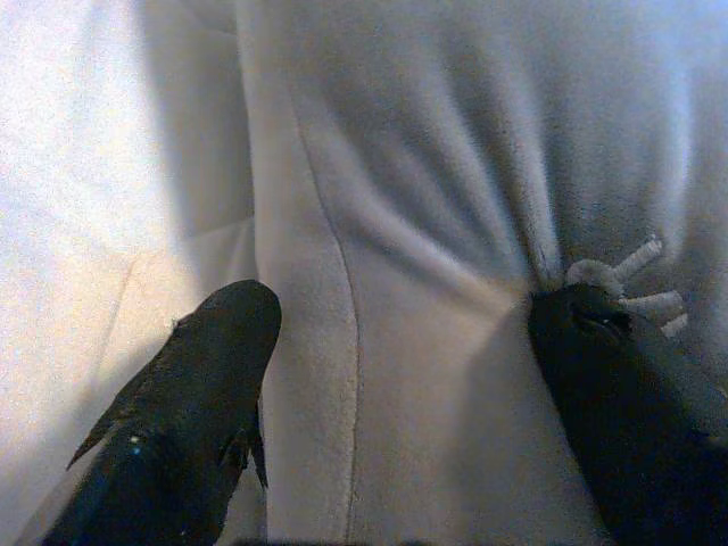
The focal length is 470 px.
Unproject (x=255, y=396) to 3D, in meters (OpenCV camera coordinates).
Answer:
(-0.020, 0.022, 0.085)

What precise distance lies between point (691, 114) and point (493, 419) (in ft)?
0.226

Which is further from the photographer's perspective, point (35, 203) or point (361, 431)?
point (35, 203)

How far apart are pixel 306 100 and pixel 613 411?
0.279ft

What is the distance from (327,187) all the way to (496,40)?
0.045m

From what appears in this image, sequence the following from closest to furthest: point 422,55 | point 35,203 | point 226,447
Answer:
point 226,447
point 422,55
point 35,203

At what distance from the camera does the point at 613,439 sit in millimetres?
72

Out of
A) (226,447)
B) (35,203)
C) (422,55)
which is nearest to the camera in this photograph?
(226,447)

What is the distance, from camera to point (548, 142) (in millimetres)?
91

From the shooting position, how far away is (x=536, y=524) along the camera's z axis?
8.0 centimetres

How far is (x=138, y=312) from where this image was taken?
0.143 metres

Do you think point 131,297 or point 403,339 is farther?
point 131,297

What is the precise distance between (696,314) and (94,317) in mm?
151

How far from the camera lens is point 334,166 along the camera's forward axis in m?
0.104

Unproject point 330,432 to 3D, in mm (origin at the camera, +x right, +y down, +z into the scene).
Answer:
(-8, 33, 98)

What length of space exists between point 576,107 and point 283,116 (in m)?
0.063

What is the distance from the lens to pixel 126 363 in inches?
5.28

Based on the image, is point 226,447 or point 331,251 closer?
point 226,447

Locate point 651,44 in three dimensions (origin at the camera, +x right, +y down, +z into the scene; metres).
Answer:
(0.052, -0.042, 0.085)

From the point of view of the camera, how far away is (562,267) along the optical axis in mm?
98

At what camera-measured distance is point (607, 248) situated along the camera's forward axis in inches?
3.75

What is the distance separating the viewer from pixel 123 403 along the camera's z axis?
61 mm
